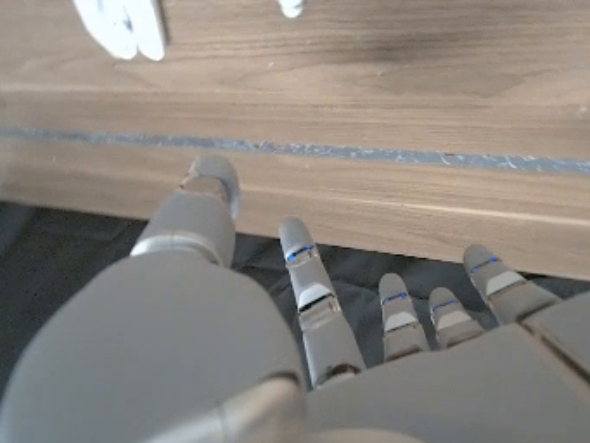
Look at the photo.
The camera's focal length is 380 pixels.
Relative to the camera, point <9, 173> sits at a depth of 73.2 cm.
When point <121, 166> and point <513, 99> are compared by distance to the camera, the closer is point <513, 99>.
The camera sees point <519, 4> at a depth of 20.6 cm.
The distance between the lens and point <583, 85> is 23.5 cm.
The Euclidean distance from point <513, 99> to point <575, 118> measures 4.7 cm.
